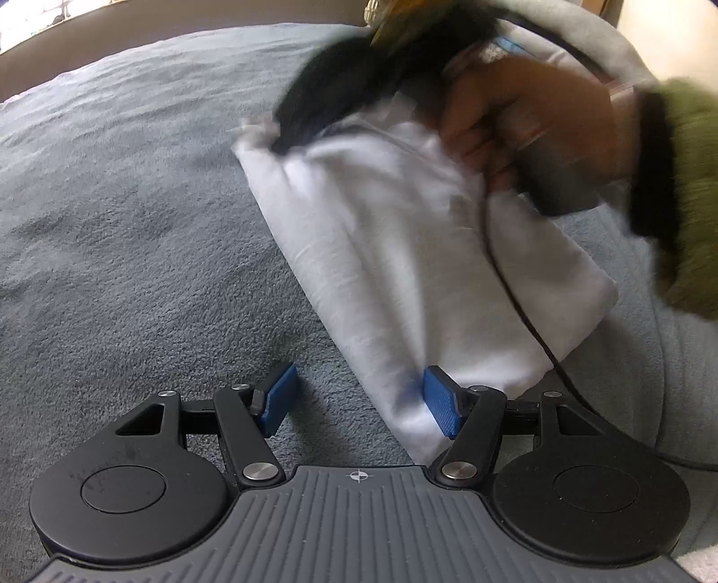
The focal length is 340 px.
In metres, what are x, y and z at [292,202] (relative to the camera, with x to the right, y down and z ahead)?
(-0.040, -0.053, 0.185)

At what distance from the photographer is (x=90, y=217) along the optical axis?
0.571ft

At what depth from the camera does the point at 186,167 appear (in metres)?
0.22

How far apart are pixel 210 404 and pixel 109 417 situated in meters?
0.07

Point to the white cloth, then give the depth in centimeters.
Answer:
(404, 251), 17.2 centimeters

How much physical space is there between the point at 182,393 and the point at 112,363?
1.66 inches

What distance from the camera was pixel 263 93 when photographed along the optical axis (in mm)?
321

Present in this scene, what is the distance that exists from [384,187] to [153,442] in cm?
17.1

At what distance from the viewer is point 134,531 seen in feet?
0.12

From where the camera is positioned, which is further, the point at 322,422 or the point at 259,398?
the point at 322,422

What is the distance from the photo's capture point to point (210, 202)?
0.655 ft

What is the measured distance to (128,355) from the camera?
131 mm

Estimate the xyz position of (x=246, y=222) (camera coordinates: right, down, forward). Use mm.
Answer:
(-70, -44, 194)

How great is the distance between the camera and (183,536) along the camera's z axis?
0.129ft

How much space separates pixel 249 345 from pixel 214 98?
0.999ft

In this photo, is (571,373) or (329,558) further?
(571,373)

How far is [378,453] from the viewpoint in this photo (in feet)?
0.43

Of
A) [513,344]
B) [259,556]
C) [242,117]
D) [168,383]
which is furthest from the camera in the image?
[242,117]
